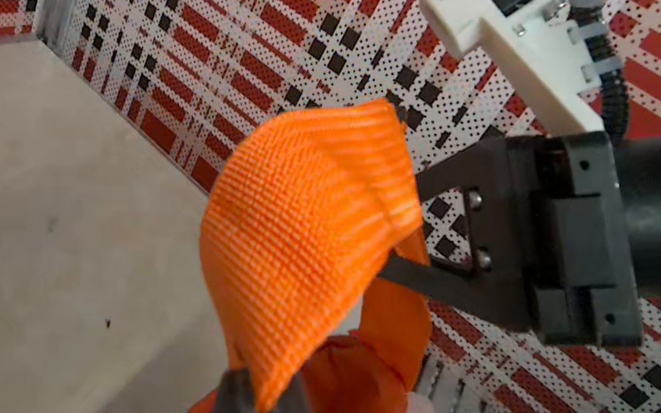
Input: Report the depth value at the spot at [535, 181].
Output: The depth is 19.9cm.
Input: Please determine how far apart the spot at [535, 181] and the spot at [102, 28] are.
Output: That's roughly 76.0cm.
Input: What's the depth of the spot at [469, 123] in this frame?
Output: The spot at [469, 123] sits about 59.5cm away.
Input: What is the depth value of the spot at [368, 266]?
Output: Its depth is about 8.5cm.
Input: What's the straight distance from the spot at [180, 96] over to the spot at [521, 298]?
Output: I get 64.0cm.
